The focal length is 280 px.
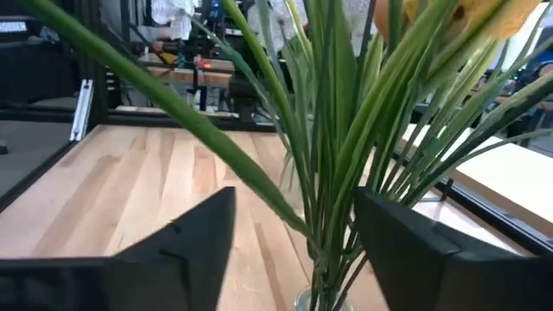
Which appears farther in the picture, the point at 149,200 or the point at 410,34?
the point at 149,200

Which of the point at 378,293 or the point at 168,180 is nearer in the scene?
the point at 378,293

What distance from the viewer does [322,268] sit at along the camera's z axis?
0.14 meters

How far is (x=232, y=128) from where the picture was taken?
0.76 m

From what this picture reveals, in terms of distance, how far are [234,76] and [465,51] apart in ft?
2.20

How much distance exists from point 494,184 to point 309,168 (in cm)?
23.9

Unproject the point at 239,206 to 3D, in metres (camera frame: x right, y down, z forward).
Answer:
(-0.055, 0.082, 0.438)

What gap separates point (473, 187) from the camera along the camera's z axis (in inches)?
10.67

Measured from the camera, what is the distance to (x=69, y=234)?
1.096 feet

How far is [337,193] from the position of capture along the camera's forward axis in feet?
0.40

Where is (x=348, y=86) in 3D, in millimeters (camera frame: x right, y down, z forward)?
(30, -27, 113)

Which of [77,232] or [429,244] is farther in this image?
[77,232]

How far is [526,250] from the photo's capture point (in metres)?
0.43

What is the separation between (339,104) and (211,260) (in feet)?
0.25

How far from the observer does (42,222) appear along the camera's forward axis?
0.35m

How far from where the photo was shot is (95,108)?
65.5 centimetres

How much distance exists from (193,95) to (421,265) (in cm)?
173.2
